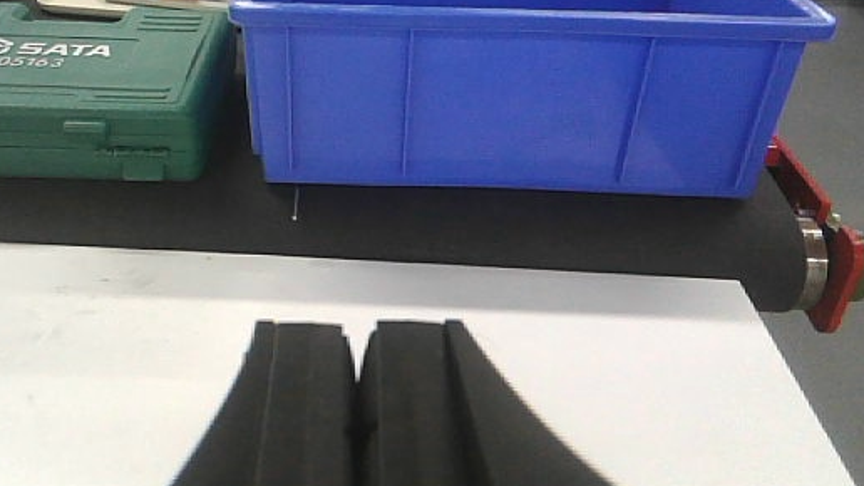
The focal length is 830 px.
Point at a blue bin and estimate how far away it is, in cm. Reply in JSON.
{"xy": [432, 46], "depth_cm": 66.0}
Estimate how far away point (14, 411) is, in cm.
55.9
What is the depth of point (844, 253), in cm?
69.7
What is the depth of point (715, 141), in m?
0.696
